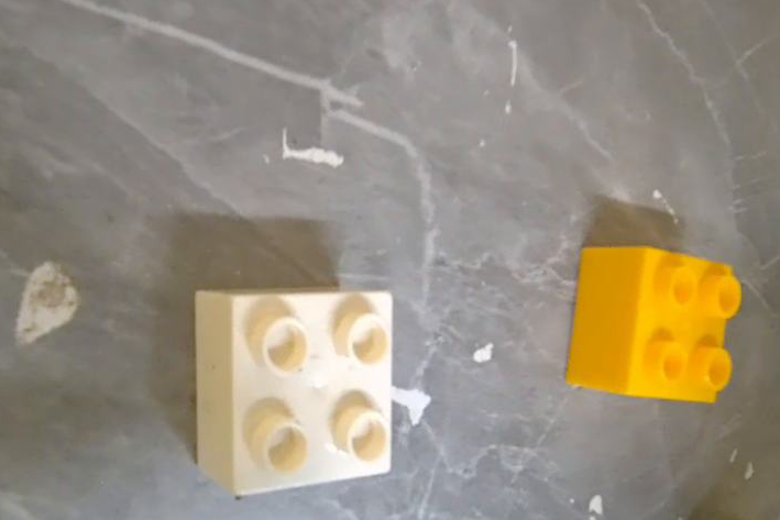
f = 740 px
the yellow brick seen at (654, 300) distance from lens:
16.5 cm.
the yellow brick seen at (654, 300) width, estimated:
3.4 cm.
